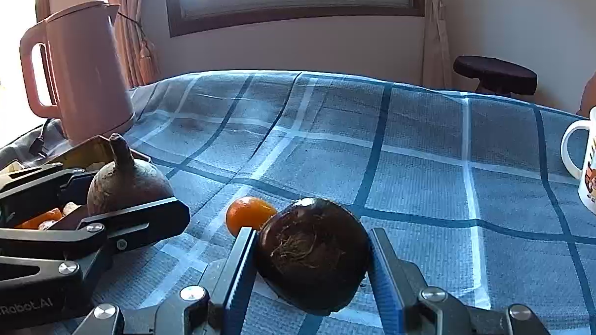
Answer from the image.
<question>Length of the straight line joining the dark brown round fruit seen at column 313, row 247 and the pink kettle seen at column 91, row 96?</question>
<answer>46.5 cm</answer>
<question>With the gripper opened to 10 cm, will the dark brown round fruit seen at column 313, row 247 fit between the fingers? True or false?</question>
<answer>true</answer>
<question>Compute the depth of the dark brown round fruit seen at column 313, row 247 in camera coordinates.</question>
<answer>10.2 cm</answer>
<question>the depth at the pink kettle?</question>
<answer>38.2 cm</answer>
